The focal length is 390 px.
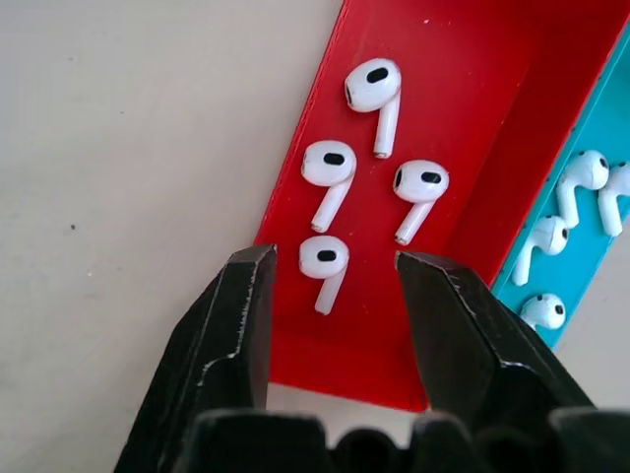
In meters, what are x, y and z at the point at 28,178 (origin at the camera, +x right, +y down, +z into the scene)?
(-0.088, -0.018, 0.121)

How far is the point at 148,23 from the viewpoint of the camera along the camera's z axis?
0.116 m

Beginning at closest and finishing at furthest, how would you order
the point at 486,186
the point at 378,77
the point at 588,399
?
1. the point at 588,399
2. the point at 378,77
3. the point at 486,186

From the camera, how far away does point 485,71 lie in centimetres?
13.5

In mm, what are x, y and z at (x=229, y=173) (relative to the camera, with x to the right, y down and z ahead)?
(-27, -21, 131)

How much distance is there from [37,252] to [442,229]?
0.464ft

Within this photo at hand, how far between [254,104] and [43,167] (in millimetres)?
69

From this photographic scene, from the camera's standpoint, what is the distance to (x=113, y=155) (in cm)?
12.3

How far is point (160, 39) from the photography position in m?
0.118

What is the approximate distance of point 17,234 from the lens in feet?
0.408

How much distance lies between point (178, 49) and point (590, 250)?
175 mm

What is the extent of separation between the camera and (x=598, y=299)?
0.564 feet

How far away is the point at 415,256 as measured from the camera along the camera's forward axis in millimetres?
104

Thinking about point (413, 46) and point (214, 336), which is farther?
point (413, 46)

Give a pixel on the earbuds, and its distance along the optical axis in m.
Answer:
(325,258), 0.131 m

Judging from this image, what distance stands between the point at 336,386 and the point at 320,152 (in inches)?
3.05

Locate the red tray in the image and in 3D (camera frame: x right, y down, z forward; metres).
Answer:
(464, 148), at (0.056, -0.032, 0.141)

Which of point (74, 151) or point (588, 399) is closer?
point (588, 399)

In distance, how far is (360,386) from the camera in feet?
0.442
